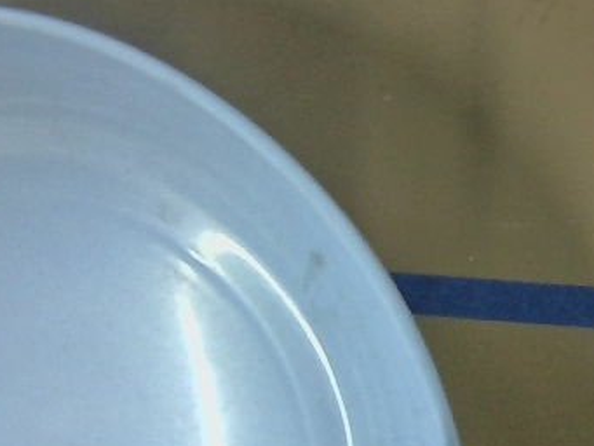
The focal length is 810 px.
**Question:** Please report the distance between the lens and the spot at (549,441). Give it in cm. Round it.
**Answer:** About 18 cm from the camera.

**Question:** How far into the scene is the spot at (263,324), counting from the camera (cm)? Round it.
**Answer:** It's 18 cm away.

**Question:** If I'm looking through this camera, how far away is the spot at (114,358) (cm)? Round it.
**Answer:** 20 cm, roughly.

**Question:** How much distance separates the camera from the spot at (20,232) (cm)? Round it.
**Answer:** Estimated at 20 cm.

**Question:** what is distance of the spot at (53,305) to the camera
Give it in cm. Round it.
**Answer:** Close to 20 cm.

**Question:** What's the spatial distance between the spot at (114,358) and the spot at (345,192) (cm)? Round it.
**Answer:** I get 7 cm.

